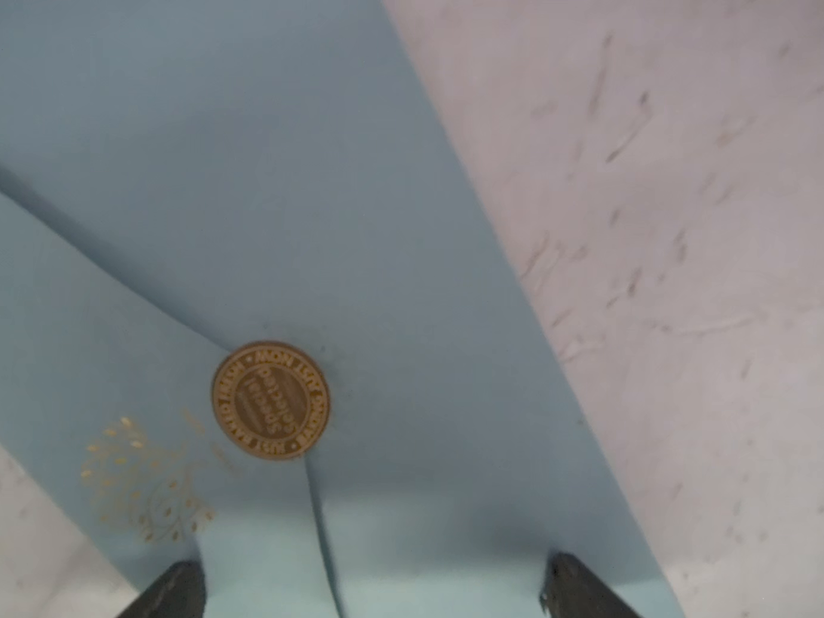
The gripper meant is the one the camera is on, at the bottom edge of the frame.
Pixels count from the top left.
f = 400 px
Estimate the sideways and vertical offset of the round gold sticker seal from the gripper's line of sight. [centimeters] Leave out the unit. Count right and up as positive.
-2.2, 3.9
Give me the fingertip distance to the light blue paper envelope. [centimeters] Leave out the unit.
7.1
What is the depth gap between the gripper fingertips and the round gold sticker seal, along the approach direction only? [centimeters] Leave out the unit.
1.1
